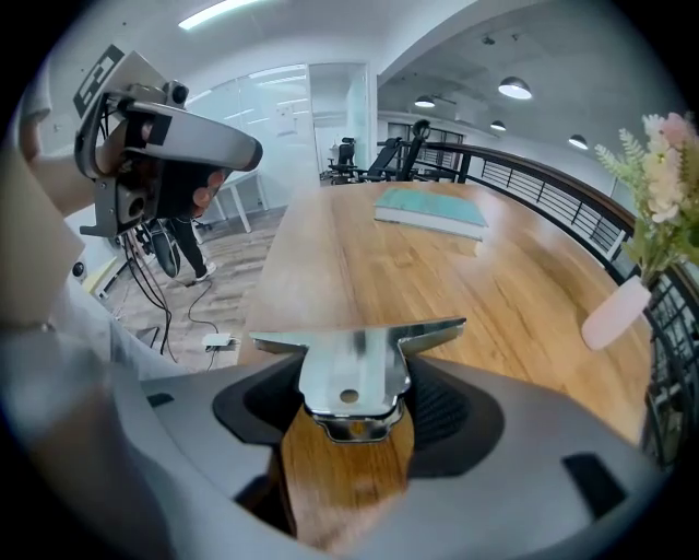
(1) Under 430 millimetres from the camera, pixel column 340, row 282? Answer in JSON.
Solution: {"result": true}
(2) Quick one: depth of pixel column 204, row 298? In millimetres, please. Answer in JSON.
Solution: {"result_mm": 1140}
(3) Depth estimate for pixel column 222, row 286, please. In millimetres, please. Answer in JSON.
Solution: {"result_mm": 1243}
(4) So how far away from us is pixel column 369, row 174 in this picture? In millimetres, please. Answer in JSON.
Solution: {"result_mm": 1946}
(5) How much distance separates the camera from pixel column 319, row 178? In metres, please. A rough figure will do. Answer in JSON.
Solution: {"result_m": 2.62}
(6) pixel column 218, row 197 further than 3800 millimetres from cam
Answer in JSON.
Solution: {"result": false}
